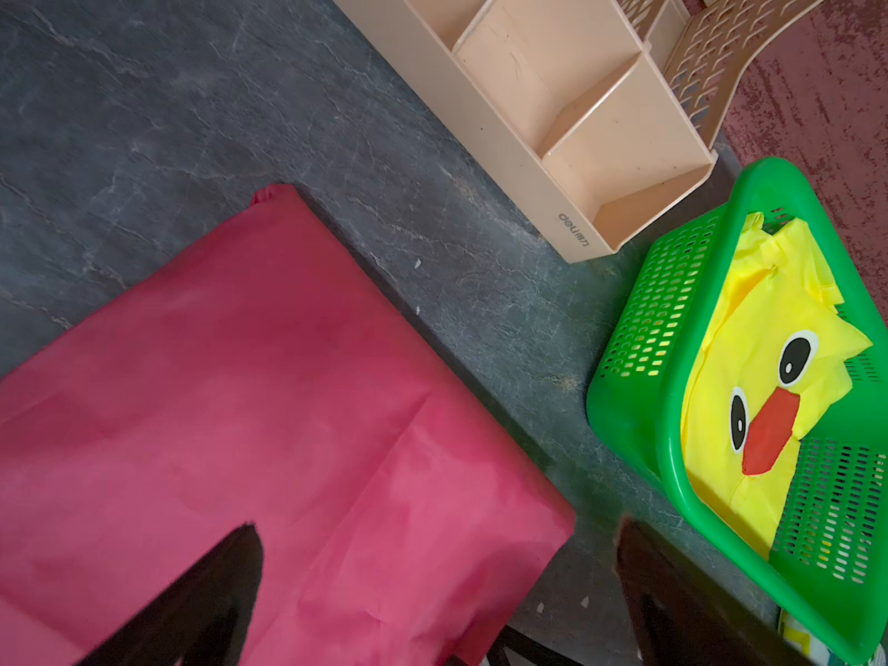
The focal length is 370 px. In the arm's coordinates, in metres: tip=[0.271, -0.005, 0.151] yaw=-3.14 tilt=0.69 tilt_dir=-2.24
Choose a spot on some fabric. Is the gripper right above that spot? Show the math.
Fabric: at (257, 402)
Going straight down, the gripper lands at: (348, 451)
Offset right in the image ≈ -0.040 m
Offset up in the image ≈ 0.024 m
Image right, in the arm's axes = (cos(yaw), sin(yaw)) = (cos(-3.14), sin(-3.14)) = (-1.000, -0.002)
Image up, in the arm's axes = (-sin(yaw), cos(yaw)) = (0.002, -1.000)
Move = offset right * image right + offset up * image up = -0.040 * (-1.000, -0.002) + 0.024 * (0.002, -1.000) = (0.040, -0.024) m
Goal = tip + move = (0.271, -0.005) + (0.040, -0.024) = (0.311, -0.029) m
Length of the move = sqrt(0.040^2 + (-0.024)^2) = 0.047 m
Lined up (within 0.02 m)? 0.047 >= 0.02, so no
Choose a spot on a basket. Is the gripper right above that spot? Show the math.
Basket: at (668, 461)
Going straight down, the gripper lands at: (348, 451)
Offset right in the image ≈ 0.167 m
Offset up in the image ≈ -0.012 m
Image right, in the arm's axes = (cos(yaw), sin(yaw)) = (cos(-3.14), sin(-3.14)) = (-1.000, -0.002)
Image up, in the arm's axes = (-sin(yaw), cos(yaw)) = (0.002, -1.000)
Move = offset right * image right + offset up * image up = 0.167 * (-1.000, -0.002) + (-0.012) * (0.002, -1.000) = (-0.167, 0.012) m
Goal = tip + move = (0.271, -0.005) + (-0.167, 0.012) = (0.104, 0.007) m
Length of the move = sqrt((-0.167)^2 + 0.012^2) = 0.167 m
Lined up (within 0.02 m)? 0.167 >= 0.02, so no
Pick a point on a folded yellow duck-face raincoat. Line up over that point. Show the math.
Folded yellow duck-face raincoat: at (758, 376)
Going straight down, the gripper lands at: (348, 451)
Offset right in the image ≈ 0.390 m
Offset up in the image ≈ 0.023 m
Image right, in the arm's axes = (cos(yaw), sin(yaw)) = (cos(-3.14), sin(-3.14)) = (-1.000, -0.002)
Image up, in the arm's axes = (-sin(yaw), cos(yaw)) = (0.002, -1.000)
Move = offset right * image right + offset up * image up = 0.390 * (-1.000, -0.002) + 0.023 * (0.002, -1.000) = (-0.390, -0.024) m
Goal = tip + move = (0.271, -0.005) + (-0.390, -0.024) = (-0.119, -0.029) m
Length of the move = sqrt((-0.390)^2 + (-0.024)^2) = 0.391 m
Already lined up (within 0.02 m)? 0.391 >= 0.02, so no
